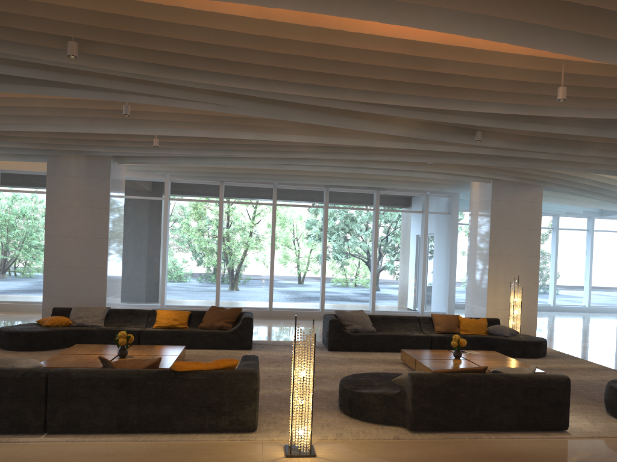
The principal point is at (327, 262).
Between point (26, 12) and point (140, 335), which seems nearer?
point (26, 12)

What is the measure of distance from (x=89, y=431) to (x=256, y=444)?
4.96ft

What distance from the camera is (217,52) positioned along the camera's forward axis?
5400 mm

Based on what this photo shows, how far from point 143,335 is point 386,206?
7856 millimetres

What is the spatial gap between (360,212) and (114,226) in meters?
6.29

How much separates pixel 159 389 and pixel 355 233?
33.2 feet

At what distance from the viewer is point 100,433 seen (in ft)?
15.9

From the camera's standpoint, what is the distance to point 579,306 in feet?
64.0

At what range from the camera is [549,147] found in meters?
8.44

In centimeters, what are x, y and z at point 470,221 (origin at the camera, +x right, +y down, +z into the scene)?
(359, -102, 1338)

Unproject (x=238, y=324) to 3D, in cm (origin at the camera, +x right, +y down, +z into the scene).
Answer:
(-155, 111, 942)

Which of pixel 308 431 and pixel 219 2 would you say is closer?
pixel 308 431

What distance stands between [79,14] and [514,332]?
28.6 feet

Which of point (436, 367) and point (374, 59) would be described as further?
point (436, 367)

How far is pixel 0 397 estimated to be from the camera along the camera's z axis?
15.4 ft

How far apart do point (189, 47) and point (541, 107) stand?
4.12 m

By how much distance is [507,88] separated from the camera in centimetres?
609

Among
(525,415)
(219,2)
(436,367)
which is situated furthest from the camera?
(436,367)

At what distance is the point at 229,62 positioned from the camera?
18.4 feet

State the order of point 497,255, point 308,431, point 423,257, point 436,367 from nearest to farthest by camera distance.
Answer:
point 308,431, point 436,367, point 497,255, point 423,257

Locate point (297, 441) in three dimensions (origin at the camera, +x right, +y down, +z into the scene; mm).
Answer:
(-256, 1585, 4711)

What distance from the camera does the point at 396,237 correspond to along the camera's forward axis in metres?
14.7

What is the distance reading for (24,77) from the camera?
6300 millimetres
